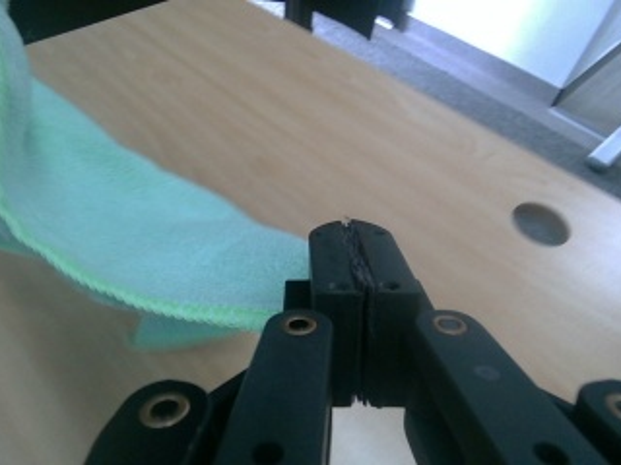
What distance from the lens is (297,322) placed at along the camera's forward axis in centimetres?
7.2

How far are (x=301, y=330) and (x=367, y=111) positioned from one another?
41.9cm

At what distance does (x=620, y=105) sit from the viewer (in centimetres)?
173.1

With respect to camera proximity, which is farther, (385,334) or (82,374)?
(82,374)

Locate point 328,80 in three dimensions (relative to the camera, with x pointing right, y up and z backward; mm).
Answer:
(21, 177, -489)

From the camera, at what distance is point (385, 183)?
39.0cm

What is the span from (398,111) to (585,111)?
5.362 feet

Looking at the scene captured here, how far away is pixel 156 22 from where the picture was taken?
54.8 centimetres

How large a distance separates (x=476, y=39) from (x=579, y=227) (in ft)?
5.80

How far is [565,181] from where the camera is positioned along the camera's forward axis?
1.357 ft

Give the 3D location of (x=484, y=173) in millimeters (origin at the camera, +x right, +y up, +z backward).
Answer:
(169, 58, -410)

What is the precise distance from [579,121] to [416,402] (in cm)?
194.0

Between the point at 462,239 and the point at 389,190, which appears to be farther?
the point at 389,190

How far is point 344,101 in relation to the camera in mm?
466

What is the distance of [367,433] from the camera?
0.26 meters

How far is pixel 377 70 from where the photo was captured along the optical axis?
20.14 inches
